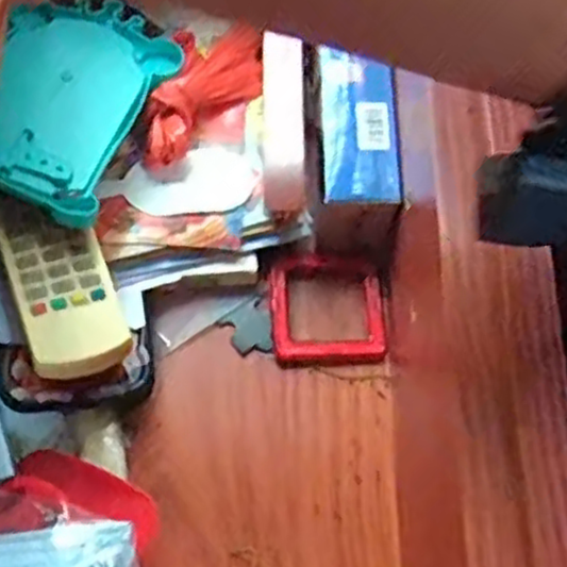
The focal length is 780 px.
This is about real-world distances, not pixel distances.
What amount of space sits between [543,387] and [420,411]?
12.7 cm

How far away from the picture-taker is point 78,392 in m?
0.385

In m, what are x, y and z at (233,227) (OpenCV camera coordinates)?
(-0.029, -0.029, 0.433)

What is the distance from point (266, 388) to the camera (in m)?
0.423

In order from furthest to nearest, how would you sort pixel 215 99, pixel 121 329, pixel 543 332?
pixel 215 99 > pixel 121 329 > pixel 543 332

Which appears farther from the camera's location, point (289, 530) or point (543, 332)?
point (289, 530)

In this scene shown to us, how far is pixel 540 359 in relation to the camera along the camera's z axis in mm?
304

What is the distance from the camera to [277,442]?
408 millimetres

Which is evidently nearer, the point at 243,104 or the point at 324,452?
the point at 324,452

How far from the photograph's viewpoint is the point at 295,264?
45.3 centimetres

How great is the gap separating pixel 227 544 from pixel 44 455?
0.104 metres

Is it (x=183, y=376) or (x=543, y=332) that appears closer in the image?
(x=543, y=332)

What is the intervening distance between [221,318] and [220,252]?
0.037 metres

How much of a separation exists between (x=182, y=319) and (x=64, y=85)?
14.1 centimetres

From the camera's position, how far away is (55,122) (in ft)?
1.334

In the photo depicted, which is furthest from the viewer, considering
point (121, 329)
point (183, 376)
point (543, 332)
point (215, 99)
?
point (215, 99)

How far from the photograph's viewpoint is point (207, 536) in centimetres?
38.5

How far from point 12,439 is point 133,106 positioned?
192 mm

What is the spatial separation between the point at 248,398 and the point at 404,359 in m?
0.088

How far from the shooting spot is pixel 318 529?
0.390 metres

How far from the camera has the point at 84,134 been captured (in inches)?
16.15

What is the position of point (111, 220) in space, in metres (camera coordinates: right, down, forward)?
(-0.097, -0.034, 0.432)

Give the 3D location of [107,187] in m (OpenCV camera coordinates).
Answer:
(-0.099, -0.052, 0.438)
